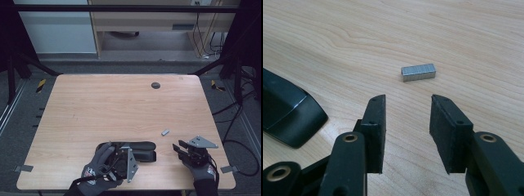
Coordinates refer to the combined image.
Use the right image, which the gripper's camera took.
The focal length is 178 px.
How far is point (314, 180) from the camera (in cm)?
6.2
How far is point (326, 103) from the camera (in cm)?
17.7
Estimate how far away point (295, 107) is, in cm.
15.8
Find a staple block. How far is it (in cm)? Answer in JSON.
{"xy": [419, 72], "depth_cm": 18.3}
